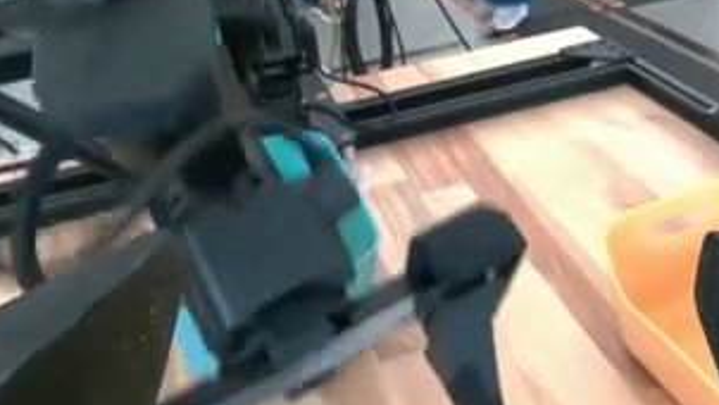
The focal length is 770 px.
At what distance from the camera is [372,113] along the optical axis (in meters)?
0.799

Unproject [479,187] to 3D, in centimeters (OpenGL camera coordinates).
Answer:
(10.6, 1.5, -68.0)

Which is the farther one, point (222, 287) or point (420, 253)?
point (420, 253)

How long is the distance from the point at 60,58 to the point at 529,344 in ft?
1.162

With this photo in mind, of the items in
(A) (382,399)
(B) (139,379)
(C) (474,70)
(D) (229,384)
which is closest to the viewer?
(B) (139,379)

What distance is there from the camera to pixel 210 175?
27.7 cm

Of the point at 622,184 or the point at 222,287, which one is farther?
the point at 622,184

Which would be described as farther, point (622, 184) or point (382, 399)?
point (622, 184)

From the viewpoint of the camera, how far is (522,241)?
0.306 metres

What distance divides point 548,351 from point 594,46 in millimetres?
474

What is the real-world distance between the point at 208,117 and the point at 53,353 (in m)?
0.202

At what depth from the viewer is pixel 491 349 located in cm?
30.5

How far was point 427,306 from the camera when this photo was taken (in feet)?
1.024

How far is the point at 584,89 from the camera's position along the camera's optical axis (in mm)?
802

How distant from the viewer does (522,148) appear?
72.6cm

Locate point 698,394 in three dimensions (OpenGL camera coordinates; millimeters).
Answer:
(180, -101, -414)

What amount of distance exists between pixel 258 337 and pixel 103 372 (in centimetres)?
20.2

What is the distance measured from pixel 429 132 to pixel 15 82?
0.597 metres

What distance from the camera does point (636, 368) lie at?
479 millimetres

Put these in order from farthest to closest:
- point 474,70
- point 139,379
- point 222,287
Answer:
point 474,70 → point 222,287 → point 139,379

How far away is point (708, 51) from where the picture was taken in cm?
280.1

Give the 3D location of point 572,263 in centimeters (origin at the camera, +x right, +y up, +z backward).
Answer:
(15.7, -4.4, -57.2)

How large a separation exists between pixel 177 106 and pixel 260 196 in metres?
0.041
